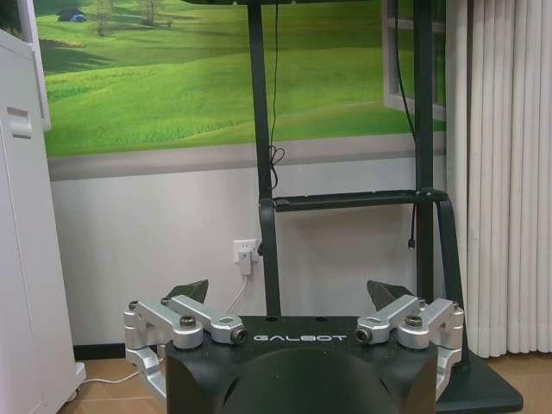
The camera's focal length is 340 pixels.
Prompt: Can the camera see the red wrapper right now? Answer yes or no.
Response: No

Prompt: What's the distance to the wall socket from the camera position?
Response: 1.203 m

